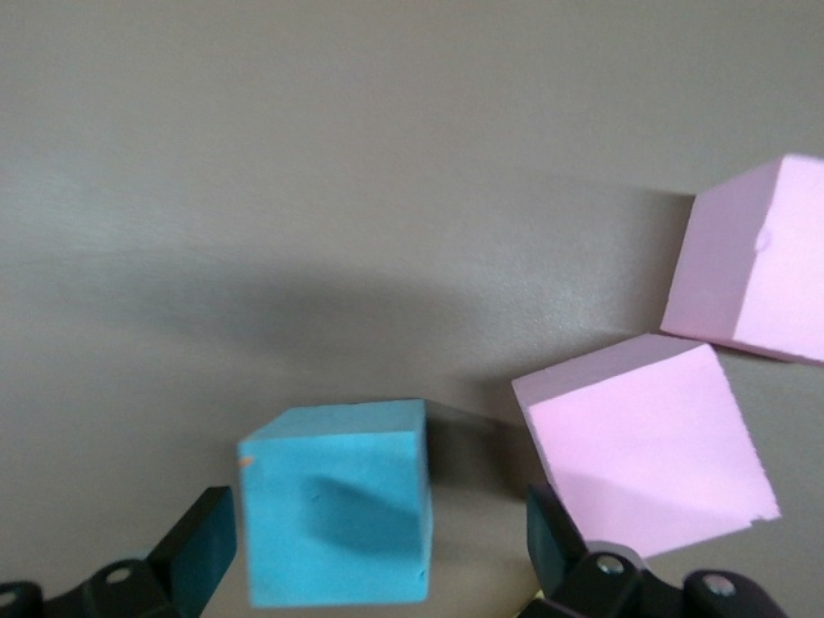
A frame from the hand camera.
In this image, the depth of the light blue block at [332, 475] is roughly 16.2cm.
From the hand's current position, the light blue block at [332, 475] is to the left.
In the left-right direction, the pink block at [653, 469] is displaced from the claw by 8.5cm to the right.
